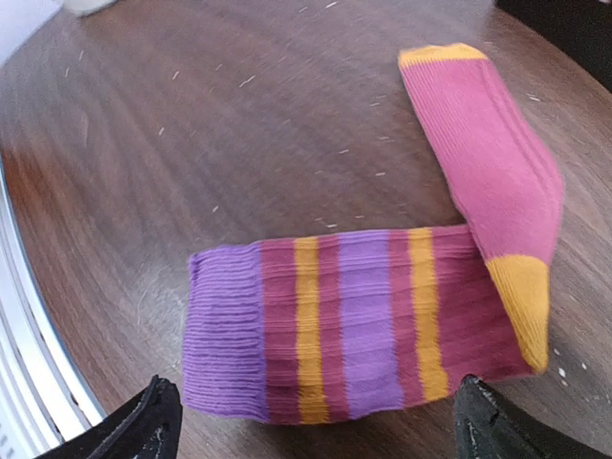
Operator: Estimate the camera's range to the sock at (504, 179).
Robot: 13.5 cm or so.
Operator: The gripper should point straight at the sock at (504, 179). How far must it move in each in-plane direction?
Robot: 9.1 cm right and 5.4 cm up, then it's aligned.
